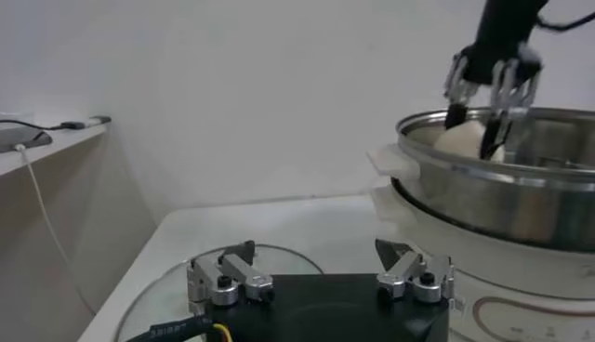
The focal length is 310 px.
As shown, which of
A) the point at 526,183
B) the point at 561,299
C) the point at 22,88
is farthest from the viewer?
the point at 22,88

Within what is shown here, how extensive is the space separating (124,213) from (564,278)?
0.78 meters

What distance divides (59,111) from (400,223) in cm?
68.8

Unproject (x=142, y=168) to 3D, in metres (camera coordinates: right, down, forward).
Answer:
(-0.348, -0.011, 0.670)

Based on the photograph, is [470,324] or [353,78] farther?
[353,78]

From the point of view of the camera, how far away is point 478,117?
1.573 ft

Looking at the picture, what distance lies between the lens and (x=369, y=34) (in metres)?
0.59

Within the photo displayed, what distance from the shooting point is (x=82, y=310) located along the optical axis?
2.605ft

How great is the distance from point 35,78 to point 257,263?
22.25 inches

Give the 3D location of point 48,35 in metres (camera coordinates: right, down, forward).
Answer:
(-0.471, -0.258, 0.567)

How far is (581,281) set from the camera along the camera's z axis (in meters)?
0.27

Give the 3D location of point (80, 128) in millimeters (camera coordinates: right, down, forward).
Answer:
(-416, -85, 571)

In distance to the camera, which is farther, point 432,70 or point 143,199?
point 143,199

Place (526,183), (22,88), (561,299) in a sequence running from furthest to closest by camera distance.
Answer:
(22,88) > (561,299) > (526,183)

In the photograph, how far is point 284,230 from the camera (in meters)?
0.60

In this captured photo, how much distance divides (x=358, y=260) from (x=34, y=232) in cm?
74.5

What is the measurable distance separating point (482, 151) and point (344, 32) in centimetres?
37.3

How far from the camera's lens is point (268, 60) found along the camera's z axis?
0.60 m

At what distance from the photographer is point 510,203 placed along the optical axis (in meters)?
0.26

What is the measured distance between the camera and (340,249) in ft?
1.73

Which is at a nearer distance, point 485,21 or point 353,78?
point 485,21

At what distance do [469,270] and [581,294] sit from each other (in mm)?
89

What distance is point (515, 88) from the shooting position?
0.30 metres
